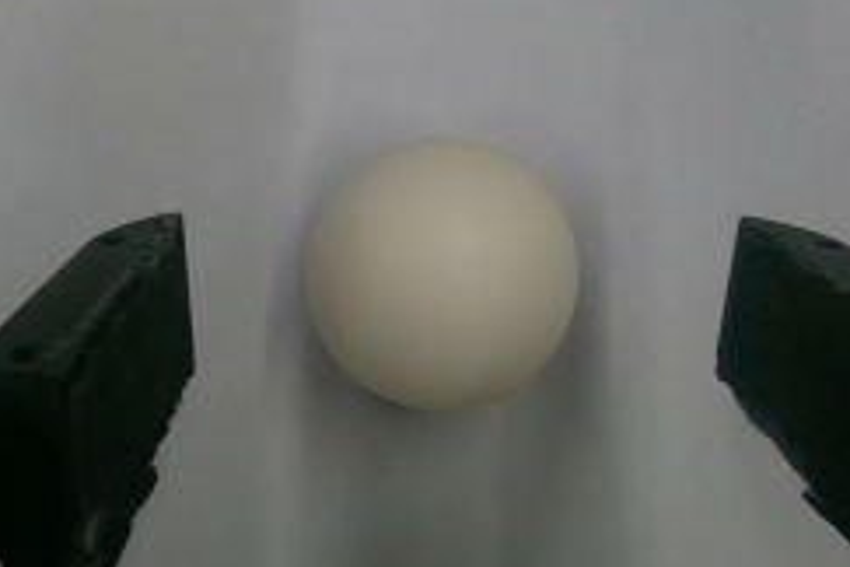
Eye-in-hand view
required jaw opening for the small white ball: 40 millimetres
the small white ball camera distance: 101 millimetres
